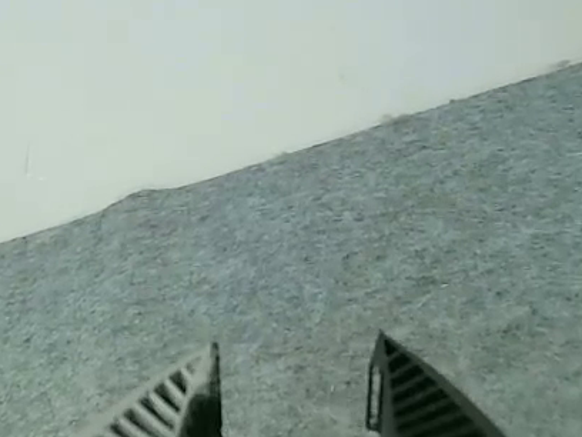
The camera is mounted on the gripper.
Input: Now find how far pixel [70, 270] is from pixel [196, 24]. I need it in inches. Format: JSON
Output: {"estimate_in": 6.9}
Input: Which lies at a shorter distance from the camera: pixel [261, 350] or pixel [70, 270]? Format: JSON
Output: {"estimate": "pixel [261, 350]"}
Input: Distance from pixel [223, 39] to pixel [20, 433]? I need it in inches. Format: JSON
Output: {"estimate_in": 10.2}
Input: What is the depth value of pixel [130, 134]? I need it in inches. Format: JSON
Output: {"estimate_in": 17.4}
